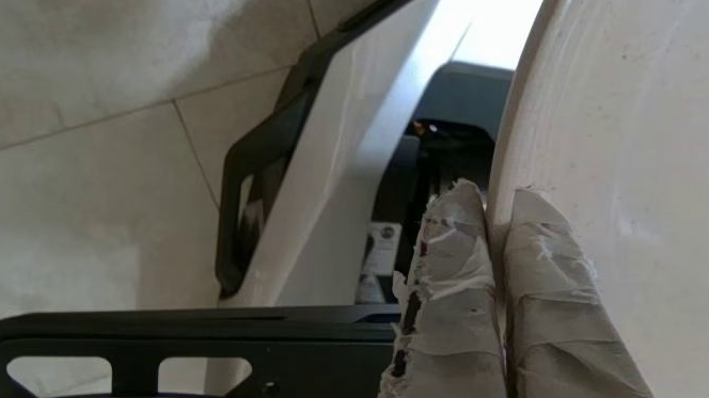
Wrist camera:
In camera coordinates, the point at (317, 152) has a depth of 63.2 centimetres.
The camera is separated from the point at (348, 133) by 62.4 centimetres.
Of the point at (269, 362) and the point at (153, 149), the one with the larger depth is the point at (153, 149).
